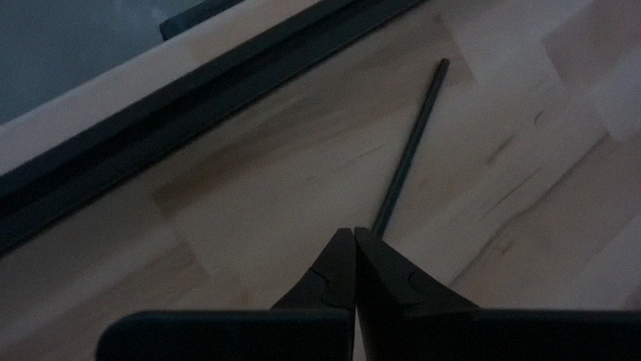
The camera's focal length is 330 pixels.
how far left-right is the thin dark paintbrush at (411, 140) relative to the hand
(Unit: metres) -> 0.035 right
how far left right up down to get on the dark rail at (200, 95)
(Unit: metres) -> 0.058 left, 0.044 up
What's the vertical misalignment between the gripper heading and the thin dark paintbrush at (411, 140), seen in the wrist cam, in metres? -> 0.019 up
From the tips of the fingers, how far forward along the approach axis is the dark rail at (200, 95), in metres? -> 0.033
